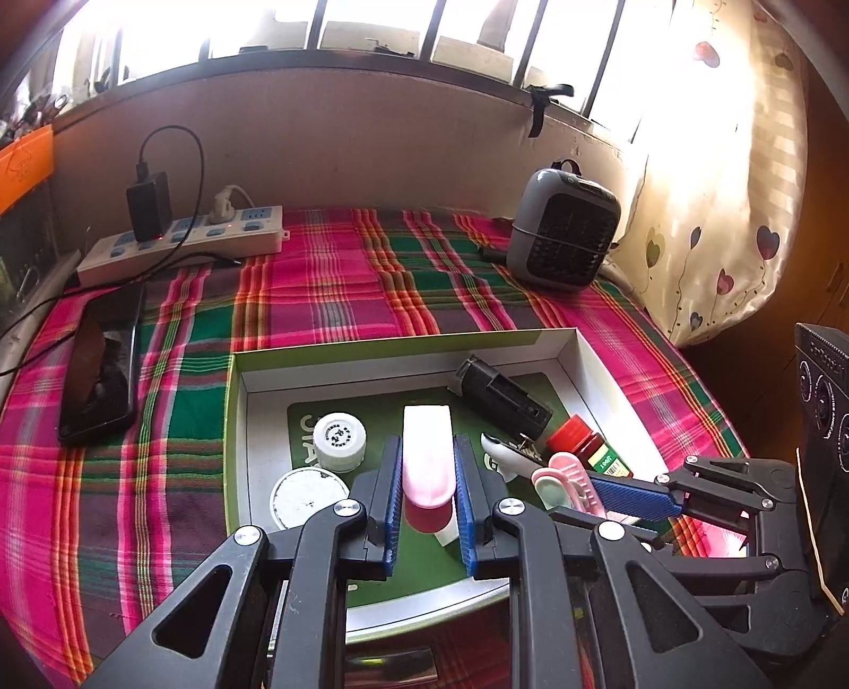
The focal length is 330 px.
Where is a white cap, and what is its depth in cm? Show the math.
Location: (340, 443)
Edge pixels: (312, 443), (366, 443)
Span in the image = 366 - 312 = 54 px
Actual span ≈ 2.7 cm
Depth = focal length * actual span / span in the image = 330 * 2.7 / 54 = 16.5 cm
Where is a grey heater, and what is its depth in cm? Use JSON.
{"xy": [563, 233], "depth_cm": 30.0}
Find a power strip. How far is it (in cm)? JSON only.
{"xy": [196, 247], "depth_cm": 25.2}
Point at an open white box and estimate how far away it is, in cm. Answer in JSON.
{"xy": [404, 342], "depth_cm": 19.3}
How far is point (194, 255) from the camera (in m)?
0.255
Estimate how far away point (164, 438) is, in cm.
14.4
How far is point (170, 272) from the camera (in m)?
0.244
